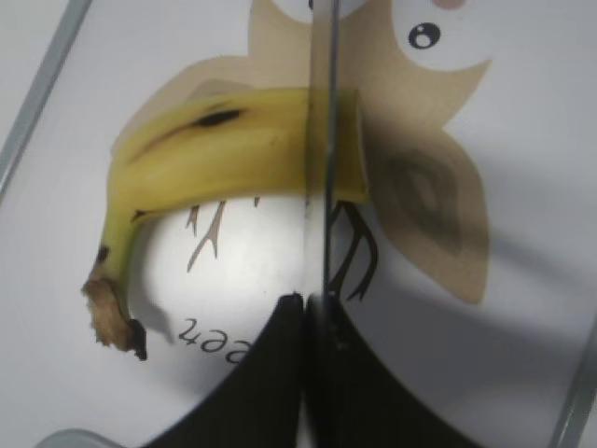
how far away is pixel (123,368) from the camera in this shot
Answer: About 166mm
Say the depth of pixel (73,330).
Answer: About 168mm
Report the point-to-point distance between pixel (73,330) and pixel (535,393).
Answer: About 163mm
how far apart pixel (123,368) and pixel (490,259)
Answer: About 135mm
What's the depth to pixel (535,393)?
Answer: About 156mm
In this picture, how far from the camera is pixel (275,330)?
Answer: About 97mm
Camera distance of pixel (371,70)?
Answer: About 167mm
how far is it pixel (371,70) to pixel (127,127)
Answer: About 93mm
